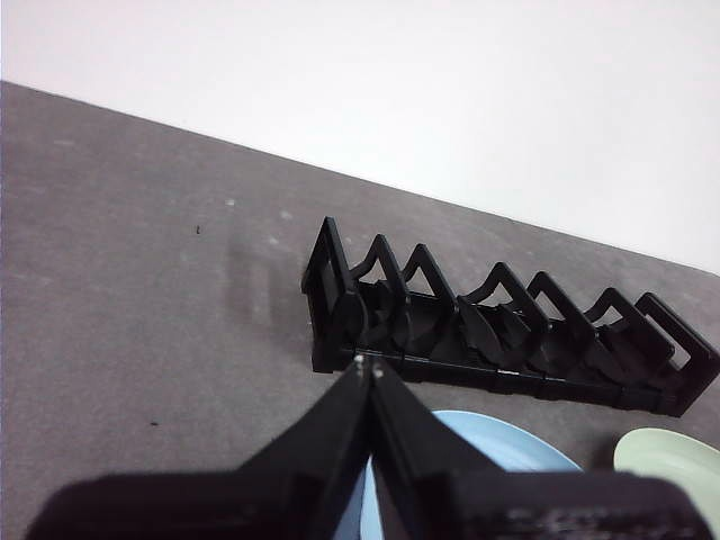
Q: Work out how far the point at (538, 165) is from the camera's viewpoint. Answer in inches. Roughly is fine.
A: About 35 in
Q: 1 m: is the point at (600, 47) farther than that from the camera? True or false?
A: False
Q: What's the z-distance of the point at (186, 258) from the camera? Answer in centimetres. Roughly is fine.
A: About 47 cm
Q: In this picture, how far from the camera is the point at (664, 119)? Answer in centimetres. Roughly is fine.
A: About 89 cm
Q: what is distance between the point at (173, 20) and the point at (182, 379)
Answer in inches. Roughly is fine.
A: About 21 in
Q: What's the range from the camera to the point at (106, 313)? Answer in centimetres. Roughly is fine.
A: About 37 cm
